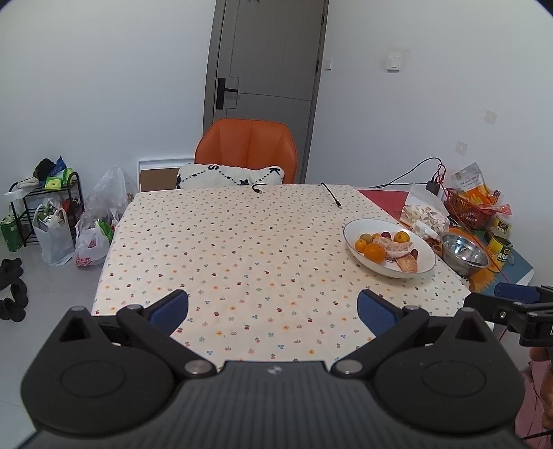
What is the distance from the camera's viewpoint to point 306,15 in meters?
1.50

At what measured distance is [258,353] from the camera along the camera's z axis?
290 mm

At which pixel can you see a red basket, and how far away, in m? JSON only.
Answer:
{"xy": [465, 207], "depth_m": 0.769}

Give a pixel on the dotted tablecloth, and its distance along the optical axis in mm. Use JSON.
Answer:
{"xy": [242, 242], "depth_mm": 506}

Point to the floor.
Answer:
(52, 293)

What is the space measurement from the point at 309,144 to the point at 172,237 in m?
1.84

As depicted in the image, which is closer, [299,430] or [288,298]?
[299,430]

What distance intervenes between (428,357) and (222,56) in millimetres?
1981

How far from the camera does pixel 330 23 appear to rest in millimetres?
1518

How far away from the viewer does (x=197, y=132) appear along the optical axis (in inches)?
69.21

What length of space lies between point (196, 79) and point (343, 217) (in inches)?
61.28

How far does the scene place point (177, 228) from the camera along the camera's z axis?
520mm

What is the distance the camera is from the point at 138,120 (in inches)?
60.79

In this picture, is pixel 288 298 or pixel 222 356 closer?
pixel 222 356

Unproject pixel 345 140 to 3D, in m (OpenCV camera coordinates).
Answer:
(0.488, -0.618, 1.642)

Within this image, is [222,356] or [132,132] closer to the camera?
[222,356]

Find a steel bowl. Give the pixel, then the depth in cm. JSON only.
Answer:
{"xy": [465, 249], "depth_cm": 51.7}

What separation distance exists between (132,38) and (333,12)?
1521 millimetres

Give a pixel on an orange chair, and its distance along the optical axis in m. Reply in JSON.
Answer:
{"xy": [247, 148], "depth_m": 1.196}

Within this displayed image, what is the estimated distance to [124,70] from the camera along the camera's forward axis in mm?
1313

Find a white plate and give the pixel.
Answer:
[425,266]

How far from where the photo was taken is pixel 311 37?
1.62 m

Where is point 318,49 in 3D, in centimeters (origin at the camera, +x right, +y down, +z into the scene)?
(35.7, -147.5, 169.0)
